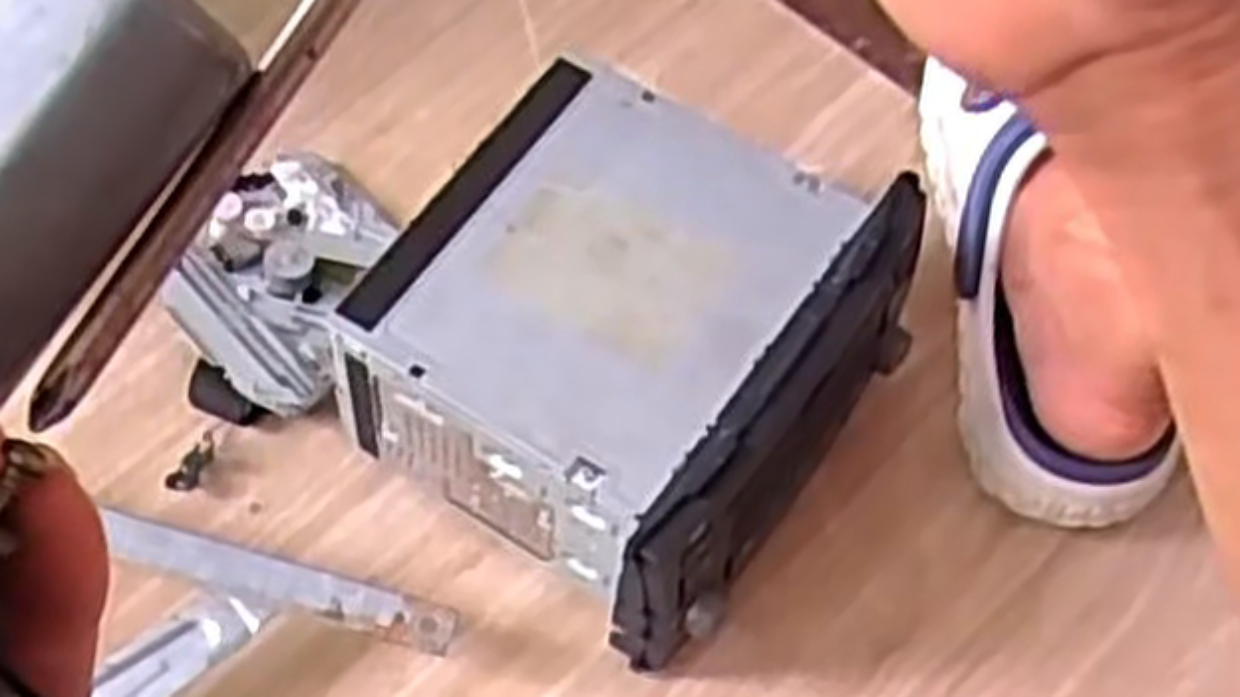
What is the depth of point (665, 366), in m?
0.602
